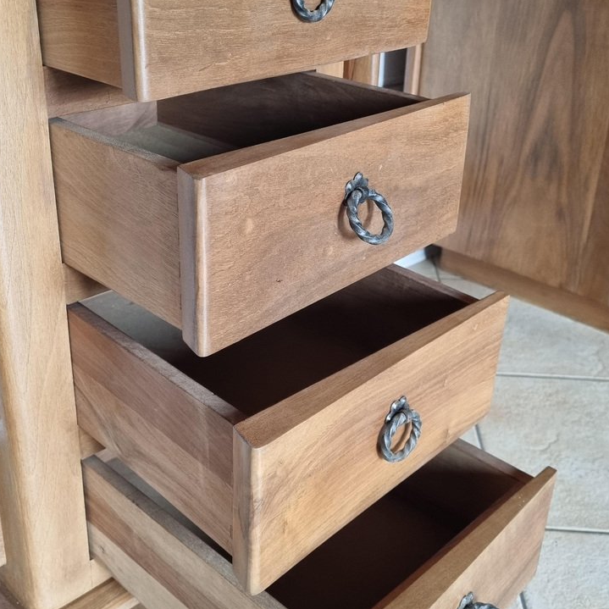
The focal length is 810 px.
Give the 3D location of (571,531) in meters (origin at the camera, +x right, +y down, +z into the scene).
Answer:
(0.32, 0.27, 1.00)

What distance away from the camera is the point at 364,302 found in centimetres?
84

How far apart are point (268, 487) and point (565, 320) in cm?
108

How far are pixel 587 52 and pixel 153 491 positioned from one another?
0.92 meters

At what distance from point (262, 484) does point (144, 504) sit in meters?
0.19

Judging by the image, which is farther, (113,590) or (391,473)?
(113,590)

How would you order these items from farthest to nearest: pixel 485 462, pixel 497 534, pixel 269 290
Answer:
pixel 485 462 → pixel 497 534 → pixel 269 290

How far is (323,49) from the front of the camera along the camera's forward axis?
606mm

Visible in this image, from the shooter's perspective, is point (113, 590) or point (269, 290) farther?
point (113, 590)

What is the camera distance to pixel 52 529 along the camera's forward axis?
72 cm

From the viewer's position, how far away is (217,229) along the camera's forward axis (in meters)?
0.50

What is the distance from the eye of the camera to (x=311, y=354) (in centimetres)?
88

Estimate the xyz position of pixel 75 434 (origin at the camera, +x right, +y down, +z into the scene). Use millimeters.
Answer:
(-200, 114, 704)

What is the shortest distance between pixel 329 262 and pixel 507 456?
0.62 meters

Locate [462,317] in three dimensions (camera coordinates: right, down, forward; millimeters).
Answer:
(133, 11, 697)

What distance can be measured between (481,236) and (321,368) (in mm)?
722

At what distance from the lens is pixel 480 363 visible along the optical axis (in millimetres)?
742

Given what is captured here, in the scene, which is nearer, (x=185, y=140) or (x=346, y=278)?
(x=346, y=278)

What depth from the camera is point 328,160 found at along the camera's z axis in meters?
0.57

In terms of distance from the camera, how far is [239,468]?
1.74ft

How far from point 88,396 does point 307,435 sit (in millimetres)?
221

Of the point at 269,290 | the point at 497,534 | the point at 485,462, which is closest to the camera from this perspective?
the point at 269,290

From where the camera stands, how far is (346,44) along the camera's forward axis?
63cm
